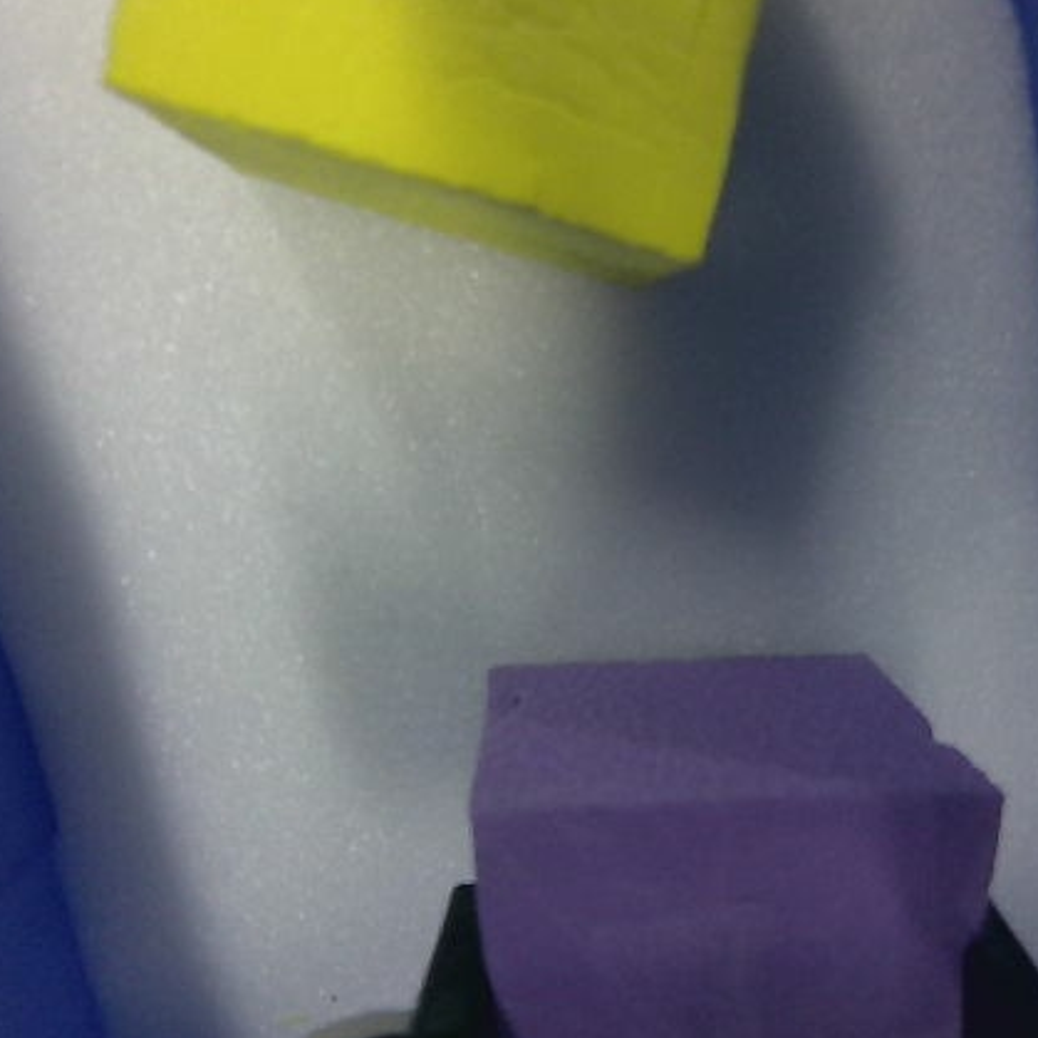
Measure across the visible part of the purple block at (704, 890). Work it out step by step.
Physical span: about 5.7 cm
Edge pixels: (476, 890), (989, 890)
Span in pixels = 989 - 476 = 513 px
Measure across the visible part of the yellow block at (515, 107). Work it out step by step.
Physical span: about 5.6 cm
Edge pixels: (149, 107), (737, 107)
Span in pixels = 737 - 149 = 588 px
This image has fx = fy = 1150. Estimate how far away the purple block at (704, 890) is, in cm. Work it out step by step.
Distance = focal length * physical span / span in pixels = 1150 * 5.7 / 513 = 12.8 cm
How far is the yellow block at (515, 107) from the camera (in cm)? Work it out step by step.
Distance = focal length * physical span / span in pixels = 1150 * 5.6 / 588 = 11.0 cm
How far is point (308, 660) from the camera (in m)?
0.18
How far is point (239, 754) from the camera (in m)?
0.18
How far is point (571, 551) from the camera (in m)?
0.18
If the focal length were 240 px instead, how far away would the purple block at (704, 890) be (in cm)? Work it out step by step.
Distance = focal length * physical span / span in pixels = 240 * 5.7 / 513 = 2.7 cm
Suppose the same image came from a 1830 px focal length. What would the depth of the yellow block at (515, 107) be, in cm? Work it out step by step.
Distance = focal length * physical span / span in pixels = 1830 * 5.6 / 588 = 17.4 cm
